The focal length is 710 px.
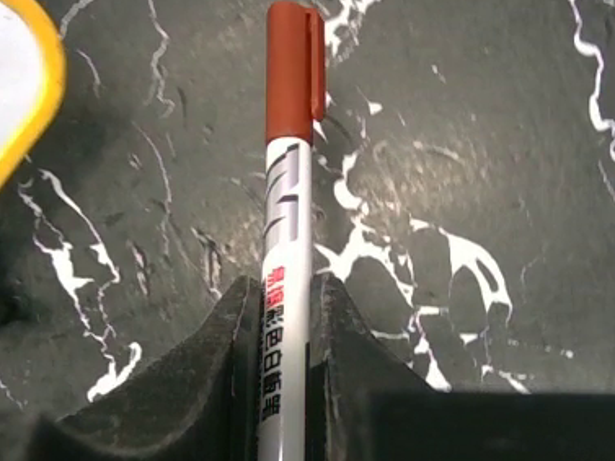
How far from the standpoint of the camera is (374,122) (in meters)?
0.217

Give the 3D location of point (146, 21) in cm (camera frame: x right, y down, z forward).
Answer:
(-5.2, -6.8, 22.9)

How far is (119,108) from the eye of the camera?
22.7cm

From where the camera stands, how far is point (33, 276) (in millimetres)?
225

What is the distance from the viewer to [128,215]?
0.224 meters

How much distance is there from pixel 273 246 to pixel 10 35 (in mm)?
93

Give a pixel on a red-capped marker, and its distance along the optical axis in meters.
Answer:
(294, 122), 0.158 meters

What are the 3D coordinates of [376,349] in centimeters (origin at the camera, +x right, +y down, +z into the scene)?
(1.0, 1.7, 10.5)

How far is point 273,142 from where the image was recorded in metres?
0.156

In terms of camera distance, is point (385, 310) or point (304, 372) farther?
point (385, 310)

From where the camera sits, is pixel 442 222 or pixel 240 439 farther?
pixel 442 222

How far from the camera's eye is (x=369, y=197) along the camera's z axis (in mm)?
215

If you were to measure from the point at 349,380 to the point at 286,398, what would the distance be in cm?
3.1

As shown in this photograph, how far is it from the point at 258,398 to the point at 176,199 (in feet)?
0.375

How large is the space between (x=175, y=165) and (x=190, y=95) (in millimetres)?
23

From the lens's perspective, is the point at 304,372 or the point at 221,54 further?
the point at 221,54

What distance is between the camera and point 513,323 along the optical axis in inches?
8.15

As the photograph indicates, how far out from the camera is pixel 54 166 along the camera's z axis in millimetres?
228
